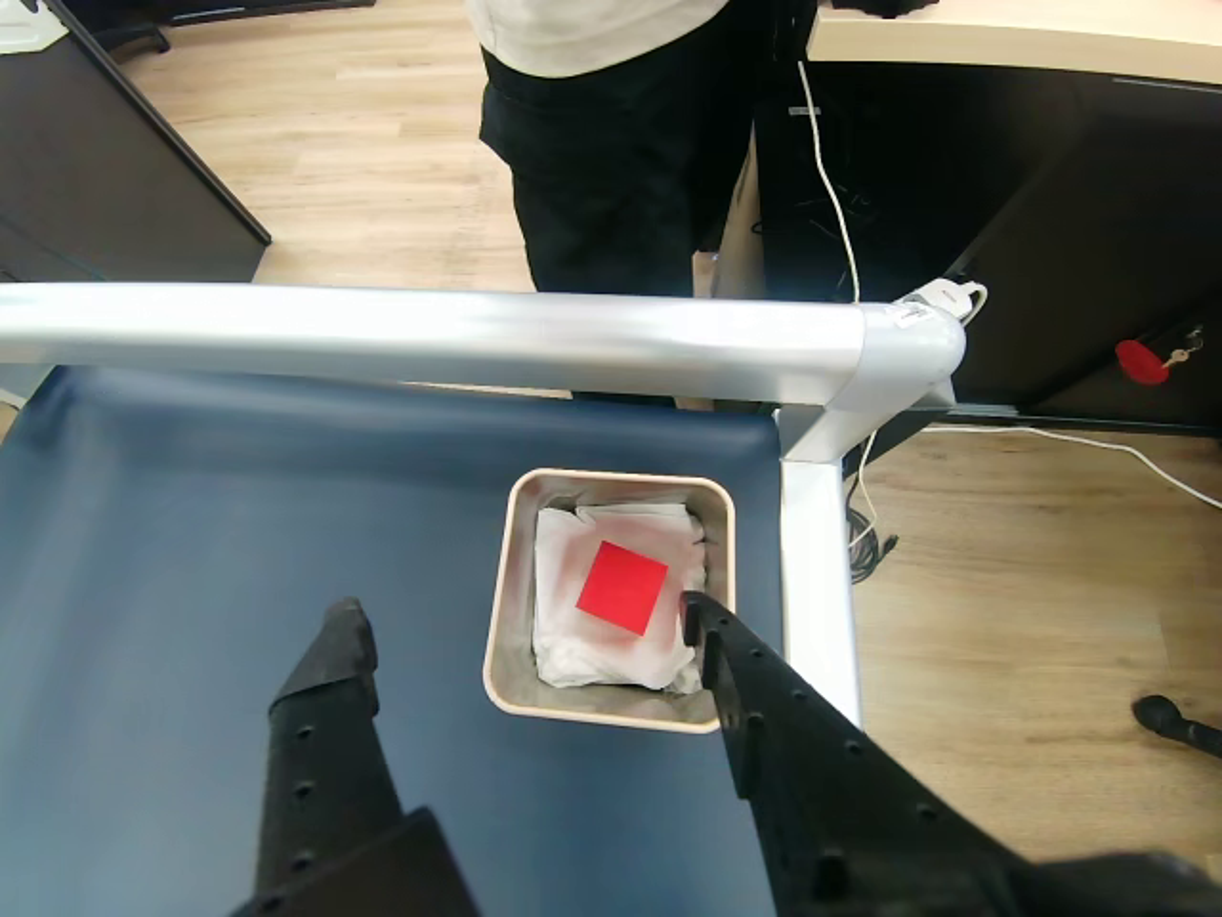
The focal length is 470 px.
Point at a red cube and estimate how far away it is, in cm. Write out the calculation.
Pixel: (621, 591)
Endpoints: (588, 573), (655, 601)
Apparent size = √((655 − 588)² + (601 − 573)²) = 73 px
True size ≈ 2.7 cm
Depth = focal length × true size ÷ apparent size = 470 × 2.7 ÷ 73 = 17.4 cm
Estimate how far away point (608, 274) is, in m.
0.49
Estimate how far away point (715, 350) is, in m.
0.16
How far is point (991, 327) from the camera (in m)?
0.72
